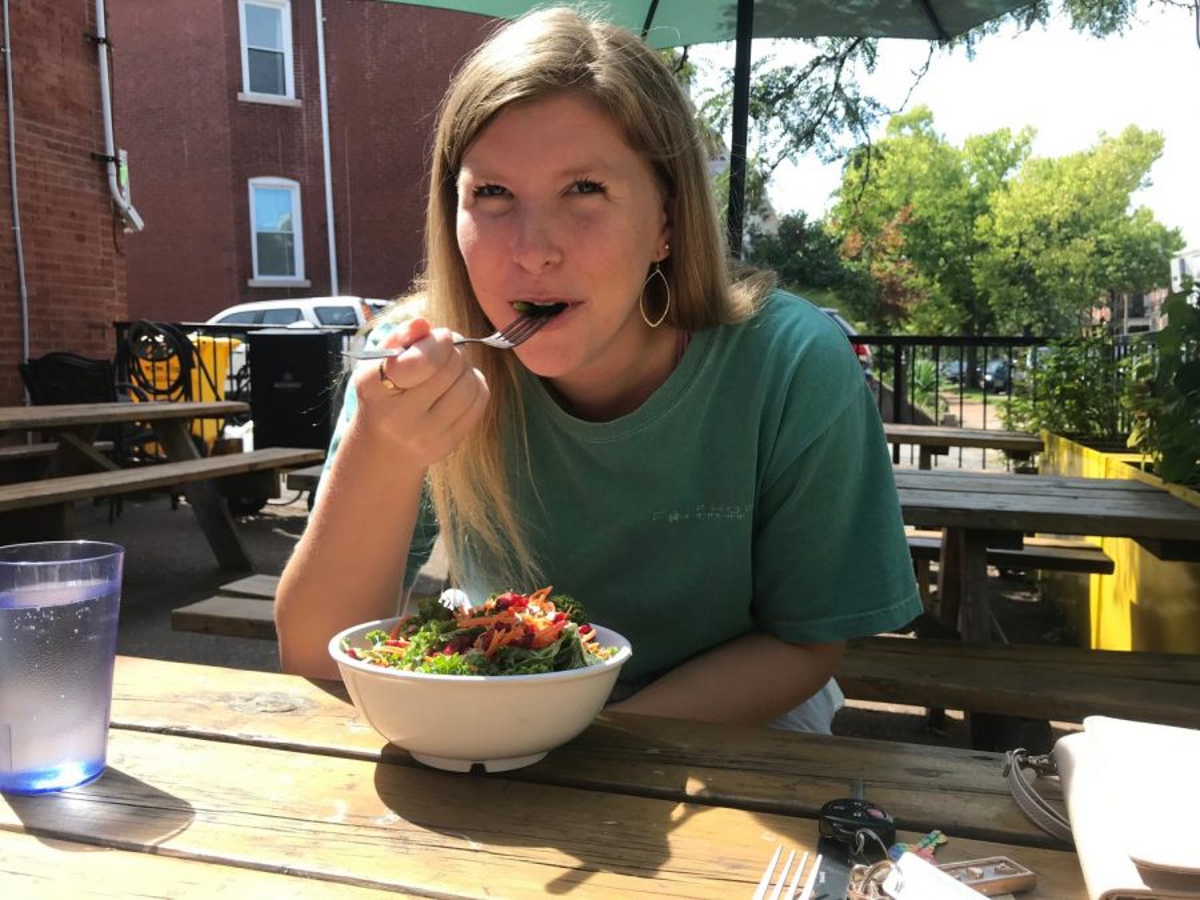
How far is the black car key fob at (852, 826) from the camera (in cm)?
82.6
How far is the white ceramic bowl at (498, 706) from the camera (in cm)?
92.1
